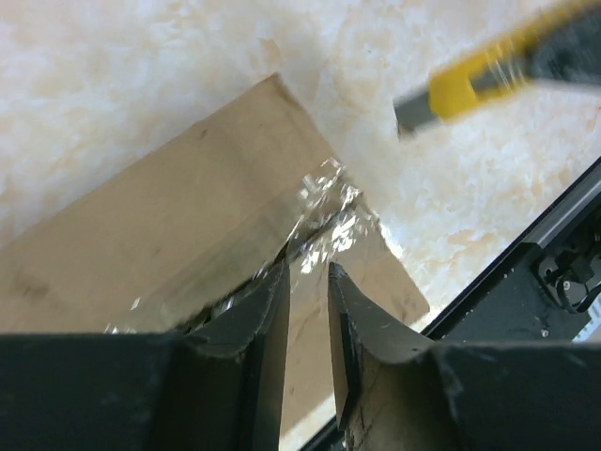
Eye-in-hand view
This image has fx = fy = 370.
Please tell me the depth of the spot at pixel (53, 48) as seen from the camera.
A: 25 centimetres
B: 39 centimetres
=> A
depth from camera for the spot at pixel (473, 206)
A: 35 centimetres
B: 17 centimetres
=> A
Assess if the spot at pixel (352, 347) is at a larger distance from the camera than the spot at pixel (430, 26).
A: Yes
B: No
=> B
depth of the spot at pixel (533, 271)
A: 37 centimetres
B: 67 centimetres
=> A
What's the depth to the spot at pixel (473, 330)?
A: 36 centimetres
B: 114 centimetres
C: 64 centimetres
=> A
How much distance separates the camera from the spot at pixel (335, 19)?
A: 20 centimetres
B: 30 centimetres
=> B
what's the real distance the spot at pixel (335, 19) to the spot at pixel (430, 26)
A: 5 centimetres
B: 9 centimetres
C: 17 centimetres
D: 2 centimetres
=> B
